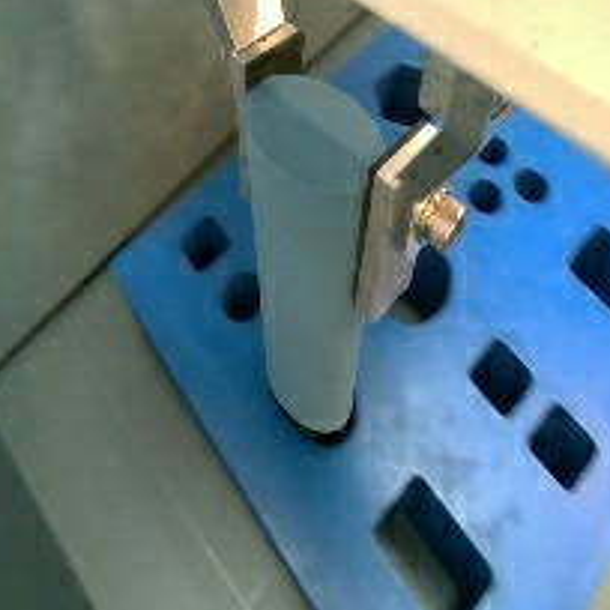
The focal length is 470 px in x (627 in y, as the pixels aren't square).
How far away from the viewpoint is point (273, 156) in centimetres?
11.7

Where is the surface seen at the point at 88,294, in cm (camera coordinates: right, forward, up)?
(-13.7, 29.2, 0.5)

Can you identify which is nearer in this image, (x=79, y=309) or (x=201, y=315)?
(x=201, y=315)

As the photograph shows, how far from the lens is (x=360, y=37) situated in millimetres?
381

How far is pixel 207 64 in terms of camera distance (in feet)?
1.051

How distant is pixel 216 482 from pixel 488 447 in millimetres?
136

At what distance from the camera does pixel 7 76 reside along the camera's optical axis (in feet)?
0.848

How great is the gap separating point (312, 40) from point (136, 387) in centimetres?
23.5

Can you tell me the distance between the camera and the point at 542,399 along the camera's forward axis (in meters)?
0.209

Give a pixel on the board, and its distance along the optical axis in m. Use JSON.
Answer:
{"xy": [276, 482], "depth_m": 0.196}

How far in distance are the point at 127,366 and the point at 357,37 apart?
262mm

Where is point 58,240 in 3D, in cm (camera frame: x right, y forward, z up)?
(-15.1, 28.1, 2.9)

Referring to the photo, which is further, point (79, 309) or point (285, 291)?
point (79, 309)

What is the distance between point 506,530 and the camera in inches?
7.41

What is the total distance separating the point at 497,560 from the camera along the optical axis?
18.4 centimetres

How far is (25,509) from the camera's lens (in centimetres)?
23.1

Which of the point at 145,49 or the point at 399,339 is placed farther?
the point at 145,49
